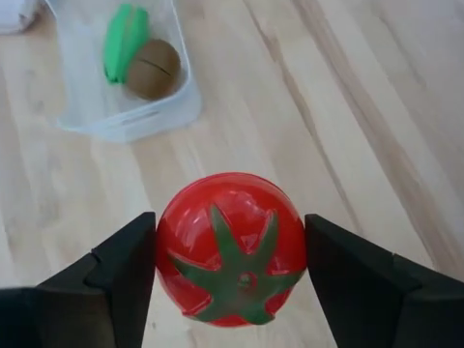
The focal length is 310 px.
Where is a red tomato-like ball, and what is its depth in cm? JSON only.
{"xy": [230, 247], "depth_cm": 9.2}
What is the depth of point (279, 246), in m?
0.095
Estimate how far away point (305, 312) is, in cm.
29.5
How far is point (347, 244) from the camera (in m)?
0.081
